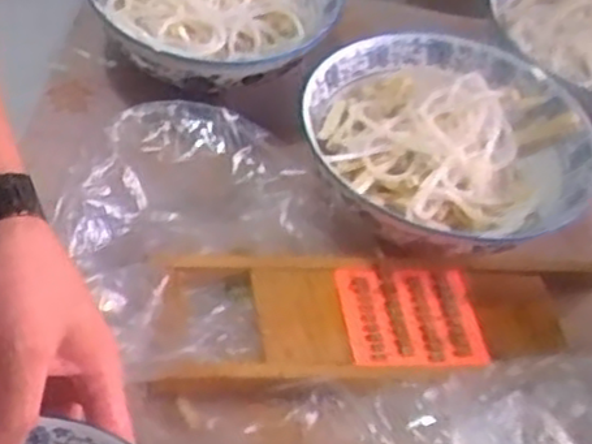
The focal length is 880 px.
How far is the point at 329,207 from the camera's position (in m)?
0.68

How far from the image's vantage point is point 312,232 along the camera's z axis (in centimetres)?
70.3

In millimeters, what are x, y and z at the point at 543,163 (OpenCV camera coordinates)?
(194, -46, 780)

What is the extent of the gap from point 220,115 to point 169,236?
0.10 metres

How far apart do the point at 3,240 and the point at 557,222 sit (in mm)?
464

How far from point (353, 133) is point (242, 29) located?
0.463ft

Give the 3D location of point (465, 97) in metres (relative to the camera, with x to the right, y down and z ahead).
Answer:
(0.128, -0.097, 0.749)

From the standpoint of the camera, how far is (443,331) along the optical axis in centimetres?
66.0

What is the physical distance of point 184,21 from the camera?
744 millimetres

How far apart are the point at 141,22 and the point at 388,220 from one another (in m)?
0.26

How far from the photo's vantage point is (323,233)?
2.294 feet

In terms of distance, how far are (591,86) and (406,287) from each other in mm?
318

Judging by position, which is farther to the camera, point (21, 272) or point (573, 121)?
point (573, 121)

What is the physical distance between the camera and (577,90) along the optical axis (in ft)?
2.89

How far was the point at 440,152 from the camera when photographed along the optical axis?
2.312 ft

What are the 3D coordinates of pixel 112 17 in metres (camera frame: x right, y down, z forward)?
(-0.156, -0.173, 0.743)

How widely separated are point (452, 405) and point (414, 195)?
19.6 centimetres

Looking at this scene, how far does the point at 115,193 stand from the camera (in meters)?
0.60

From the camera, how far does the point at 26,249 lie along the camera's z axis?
0.39 metres
